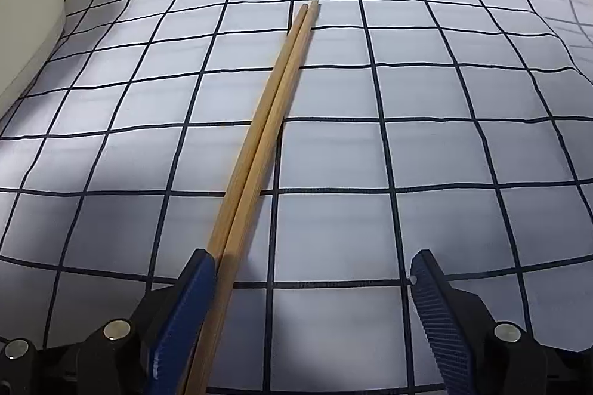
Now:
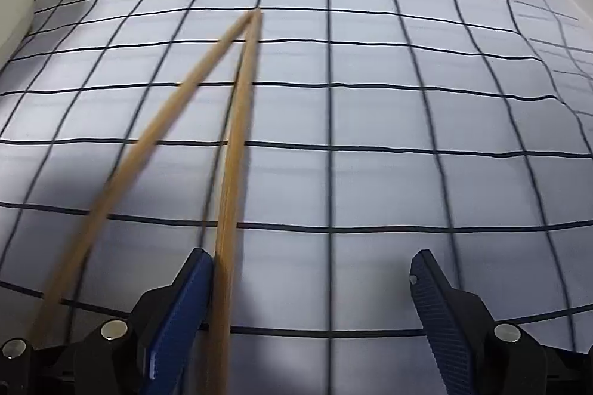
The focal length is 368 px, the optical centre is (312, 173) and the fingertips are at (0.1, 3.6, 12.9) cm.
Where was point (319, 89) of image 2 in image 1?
[361, 69]
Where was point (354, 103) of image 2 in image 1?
[394, 80]
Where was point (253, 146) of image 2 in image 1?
[308, 122]
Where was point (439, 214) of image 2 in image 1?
[484, 172]
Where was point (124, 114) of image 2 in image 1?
[180, 100]
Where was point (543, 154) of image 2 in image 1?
[567, 118]
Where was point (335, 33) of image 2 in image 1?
[369, 19]
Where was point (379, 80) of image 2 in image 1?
[416, 59]
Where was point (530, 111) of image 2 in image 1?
[552, 81]
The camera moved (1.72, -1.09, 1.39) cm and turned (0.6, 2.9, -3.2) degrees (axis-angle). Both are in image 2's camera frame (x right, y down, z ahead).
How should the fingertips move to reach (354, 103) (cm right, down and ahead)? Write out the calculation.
Match in image 1: (394, 80)
Lens distortion: too large to triangulate
Depth by eye: about 17.2 cm
Right of the camera = (x - centre x) * depth / focal length = (354 - 312) * 17.2 / 368 = 2.0 cm
Down from the camera = (y - centre y) * depth / focal length = (103 - 173) * 17.2 / 368 = -3.3 cm
Offset = (right, down, depth) - fingertips = (2.0, -3.3, 17.2) - (0.1, 3.6, 12.9) = (1.9, -6.9, 4.3) cm
Between the fingers? no
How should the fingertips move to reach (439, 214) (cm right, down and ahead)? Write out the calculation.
Match in image 1: (484, 172)
Lens distortion: too large to triangulate
Depth by eye: about 13.8 cm
Right of the camera: about 5.0 cm
Down from the camera: about 1.6 cm
Offset = (right, down, depth) - fingertips = (5.0, 1.6, 13.8) - (0.1, 3.6, 12.9) = (4.9, -2.0, 0.9) cm
Between the fingers? maybe
